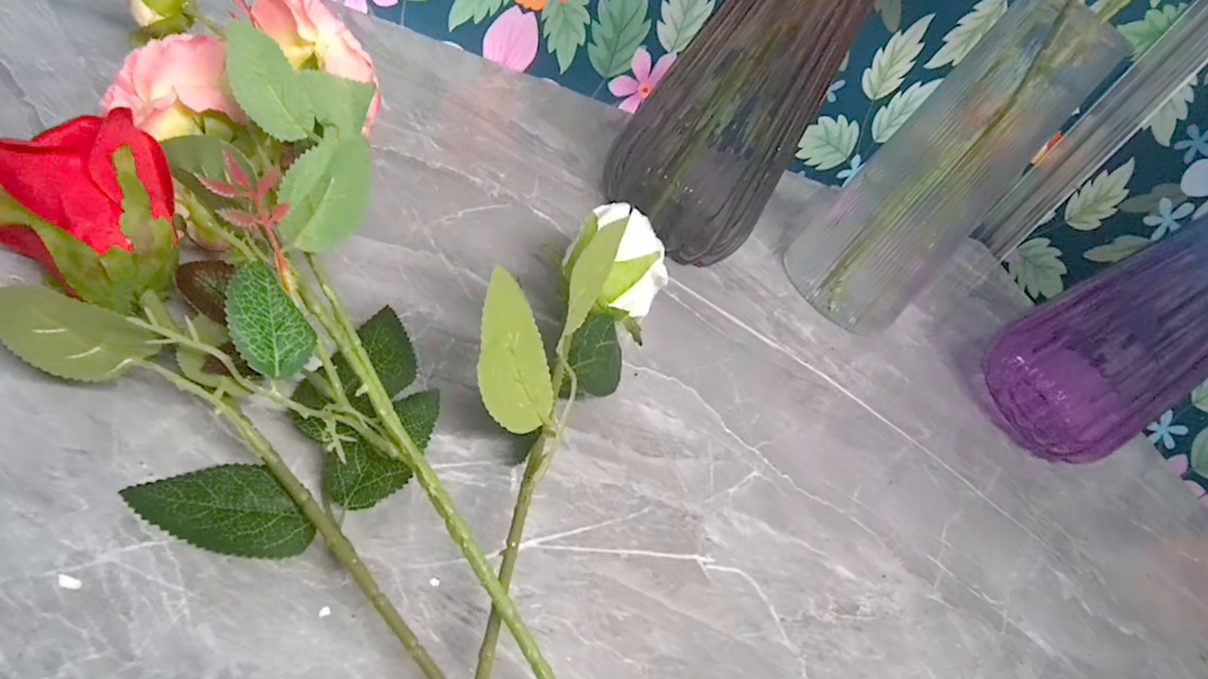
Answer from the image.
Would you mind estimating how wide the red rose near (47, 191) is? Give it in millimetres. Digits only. 56
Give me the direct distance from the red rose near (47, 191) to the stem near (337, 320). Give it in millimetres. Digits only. 95
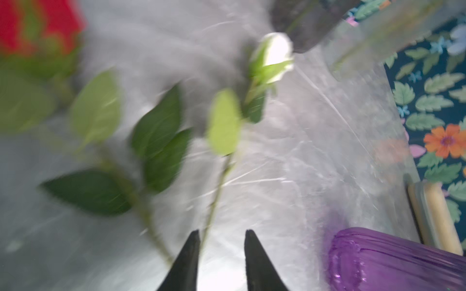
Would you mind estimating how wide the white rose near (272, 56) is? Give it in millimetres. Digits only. 51
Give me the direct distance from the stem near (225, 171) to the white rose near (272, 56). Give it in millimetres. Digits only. 136
